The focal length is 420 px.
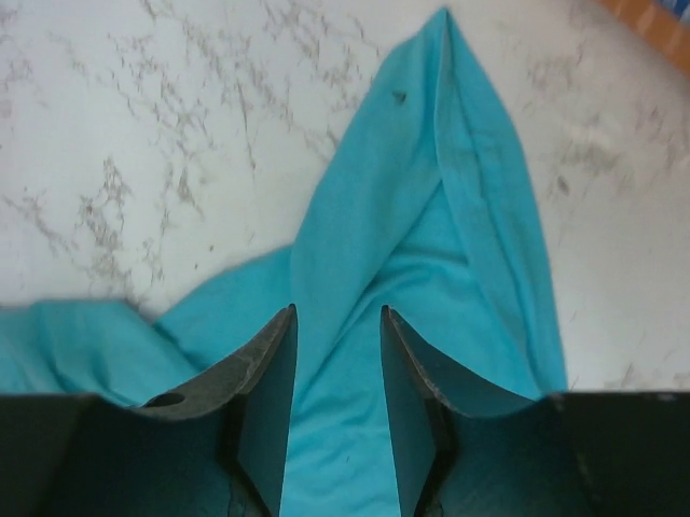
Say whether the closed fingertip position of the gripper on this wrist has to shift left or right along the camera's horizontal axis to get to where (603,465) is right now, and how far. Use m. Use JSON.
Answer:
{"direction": "right", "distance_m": 0.021}

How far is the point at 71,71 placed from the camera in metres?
0.428

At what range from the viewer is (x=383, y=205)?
0.325m

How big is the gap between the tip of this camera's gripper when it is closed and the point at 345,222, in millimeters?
184

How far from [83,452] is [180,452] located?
16mm

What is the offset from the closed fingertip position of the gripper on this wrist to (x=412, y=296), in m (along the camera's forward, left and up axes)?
(0.177, -0.055, -0.008)

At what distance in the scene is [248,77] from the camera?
0.372 metres

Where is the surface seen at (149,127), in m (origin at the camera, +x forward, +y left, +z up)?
(0.400, 0.185, 0.126)

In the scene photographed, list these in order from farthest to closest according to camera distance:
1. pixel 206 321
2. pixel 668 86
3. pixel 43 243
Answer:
pixel 43 243 → pixel 206 321 → pixel 668 86

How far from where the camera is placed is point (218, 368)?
0.305 ft

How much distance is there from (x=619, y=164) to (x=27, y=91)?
22.11 inches

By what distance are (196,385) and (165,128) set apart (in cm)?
37.2

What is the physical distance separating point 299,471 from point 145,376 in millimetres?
153

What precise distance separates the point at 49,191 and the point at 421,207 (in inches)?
15.05

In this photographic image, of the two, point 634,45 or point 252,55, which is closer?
point 634,45

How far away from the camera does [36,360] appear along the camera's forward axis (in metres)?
0.392

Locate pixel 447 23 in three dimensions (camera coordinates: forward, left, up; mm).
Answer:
(324, -81, 183)

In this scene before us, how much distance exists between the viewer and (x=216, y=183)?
1.243 ft

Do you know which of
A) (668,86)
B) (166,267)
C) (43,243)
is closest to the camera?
(668,86)

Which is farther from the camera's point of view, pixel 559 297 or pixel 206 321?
pixel 206 321

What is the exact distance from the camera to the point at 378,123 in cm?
33.4

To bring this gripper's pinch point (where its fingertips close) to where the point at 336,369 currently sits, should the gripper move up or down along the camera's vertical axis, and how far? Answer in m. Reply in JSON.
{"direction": "down", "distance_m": 0.068}

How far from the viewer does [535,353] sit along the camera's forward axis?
0.299 metres

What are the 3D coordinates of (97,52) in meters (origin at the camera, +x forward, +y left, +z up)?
(0.420, 0.247, 0.209)

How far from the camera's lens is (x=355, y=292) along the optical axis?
1.037 ft

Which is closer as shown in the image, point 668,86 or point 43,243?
point 668,86

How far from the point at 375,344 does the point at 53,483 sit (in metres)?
0.309
